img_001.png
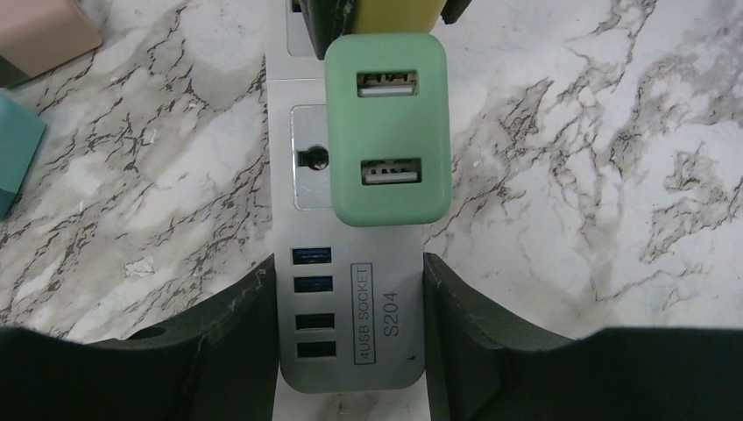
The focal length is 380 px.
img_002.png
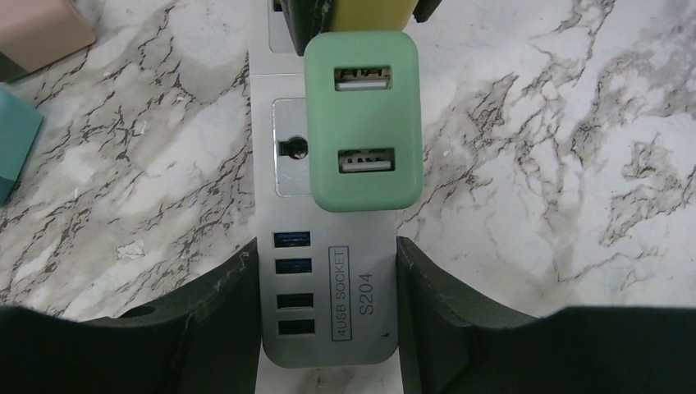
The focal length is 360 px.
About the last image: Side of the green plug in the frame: left.
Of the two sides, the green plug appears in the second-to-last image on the left.
